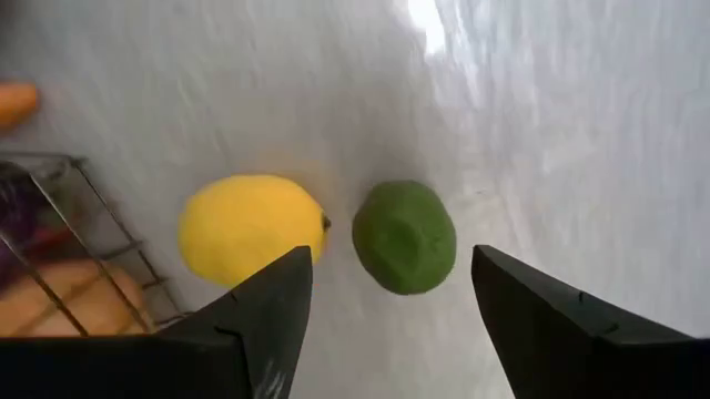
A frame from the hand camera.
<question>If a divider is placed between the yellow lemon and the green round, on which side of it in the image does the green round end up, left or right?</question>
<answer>right</answer>
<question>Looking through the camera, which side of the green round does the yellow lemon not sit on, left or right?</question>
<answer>right</answer>
